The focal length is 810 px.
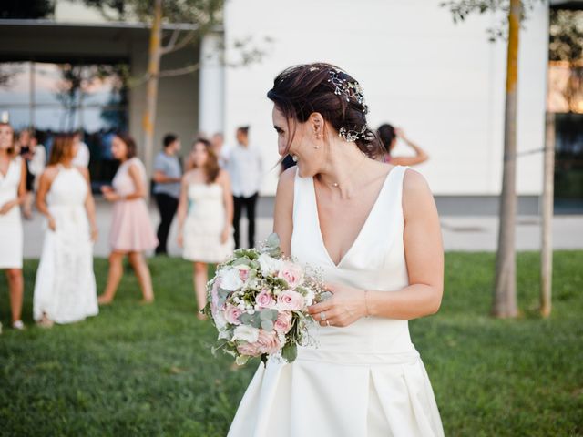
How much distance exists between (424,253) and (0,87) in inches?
1019

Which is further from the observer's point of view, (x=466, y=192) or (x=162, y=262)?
(x=466, y=192)

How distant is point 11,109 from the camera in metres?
26.4

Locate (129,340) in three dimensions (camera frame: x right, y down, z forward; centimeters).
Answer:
(-153, 116, 766)

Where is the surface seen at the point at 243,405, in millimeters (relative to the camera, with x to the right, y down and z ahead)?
(-184, 719, 3109)

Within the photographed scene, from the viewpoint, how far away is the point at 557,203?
24547mm

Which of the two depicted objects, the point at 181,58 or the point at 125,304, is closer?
the point at 125,304

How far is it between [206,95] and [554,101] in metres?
10.2

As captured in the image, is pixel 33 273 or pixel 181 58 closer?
pixel 33 273

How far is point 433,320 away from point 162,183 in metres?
6.52

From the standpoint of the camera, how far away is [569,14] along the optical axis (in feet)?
76.7

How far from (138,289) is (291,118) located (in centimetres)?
812

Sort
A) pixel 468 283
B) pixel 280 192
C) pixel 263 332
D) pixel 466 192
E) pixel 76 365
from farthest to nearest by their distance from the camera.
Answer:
pixel 466 192
pixel 468 283
pixel 76 365
pixel 280 192
pixel 263 332

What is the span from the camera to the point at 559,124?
975 inches

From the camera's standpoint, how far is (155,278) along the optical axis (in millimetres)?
11336

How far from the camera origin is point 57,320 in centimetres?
845

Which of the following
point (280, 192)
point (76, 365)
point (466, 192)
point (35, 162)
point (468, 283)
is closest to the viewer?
point (280, 192)

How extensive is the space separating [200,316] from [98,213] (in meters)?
13.2

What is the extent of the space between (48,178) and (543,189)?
531 cm

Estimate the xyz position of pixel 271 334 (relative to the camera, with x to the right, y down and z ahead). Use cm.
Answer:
(-6, 38, 264)

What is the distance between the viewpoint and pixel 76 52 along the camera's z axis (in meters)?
26.5

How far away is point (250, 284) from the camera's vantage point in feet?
8.83

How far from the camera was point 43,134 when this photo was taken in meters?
26.6
